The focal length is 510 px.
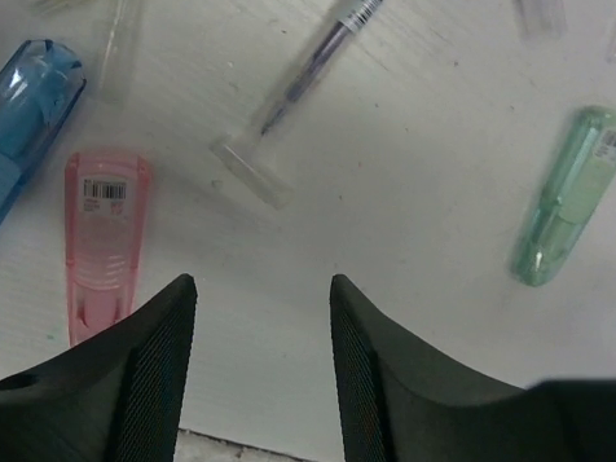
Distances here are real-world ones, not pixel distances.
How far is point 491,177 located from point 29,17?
184 mm

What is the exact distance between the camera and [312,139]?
0.621ft

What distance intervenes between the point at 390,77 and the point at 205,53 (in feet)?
0.22

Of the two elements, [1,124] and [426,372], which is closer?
[426,372]

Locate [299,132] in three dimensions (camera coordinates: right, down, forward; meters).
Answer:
(-0.003, -0.036, 0.187)

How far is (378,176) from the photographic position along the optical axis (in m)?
0.20

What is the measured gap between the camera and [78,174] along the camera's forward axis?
15.8 centimetres

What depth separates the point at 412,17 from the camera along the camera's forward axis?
0.18 m

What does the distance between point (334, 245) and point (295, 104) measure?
62 millimetres

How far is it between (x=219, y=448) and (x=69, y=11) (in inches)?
7.81

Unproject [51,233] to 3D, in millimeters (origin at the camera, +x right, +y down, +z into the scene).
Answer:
(-92, 1, 175)

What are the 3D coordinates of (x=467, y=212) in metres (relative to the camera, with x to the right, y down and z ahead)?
(0.070, -0.008, 0.226)

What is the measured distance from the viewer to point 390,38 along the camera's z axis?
0.18 meters

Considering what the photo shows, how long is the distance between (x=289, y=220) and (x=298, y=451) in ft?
0.44

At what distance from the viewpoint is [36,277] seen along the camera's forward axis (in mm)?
181

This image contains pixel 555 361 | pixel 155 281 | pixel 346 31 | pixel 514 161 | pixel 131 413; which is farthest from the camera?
pixel 555 361

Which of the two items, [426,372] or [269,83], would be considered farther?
[269,83]

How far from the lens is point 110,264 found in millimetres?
176

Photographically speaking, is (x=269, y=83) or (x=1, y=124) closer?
(x=1, y=124)

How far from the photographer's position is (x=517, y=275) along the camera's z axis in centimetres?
24.8

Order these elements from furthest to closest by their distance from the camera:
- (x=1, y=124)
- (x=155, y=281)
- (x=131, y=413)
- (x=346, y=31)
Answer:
(x=155, y=281)
(x=346, y=31)
(x=1, y=124)
(x=131, y=413)

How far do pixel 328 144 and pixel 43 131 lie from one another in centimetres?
9.8

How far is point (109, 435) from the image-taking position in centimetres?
7.0
